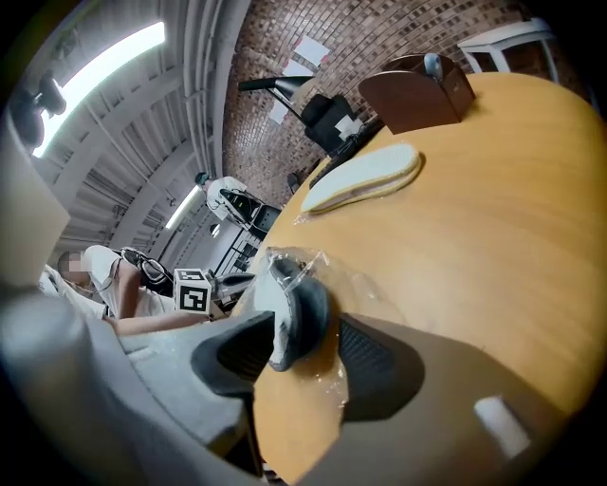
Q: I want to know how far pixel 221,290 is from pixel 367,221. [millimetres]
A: The distance is about 313 mm.
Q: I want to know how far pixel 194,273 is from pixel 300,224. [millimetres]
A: The distance is about 276 mm.
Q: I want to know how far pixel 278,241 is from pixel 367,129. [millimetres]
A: The distance is about 427 mm.
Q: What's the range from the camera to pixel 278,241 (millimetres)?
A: It's 465 mm away.
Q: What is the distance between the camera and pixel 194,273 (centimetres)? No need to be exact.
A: The camera is 25 cm from pixel 194,273.
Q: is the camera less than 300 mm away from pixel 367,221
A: yes
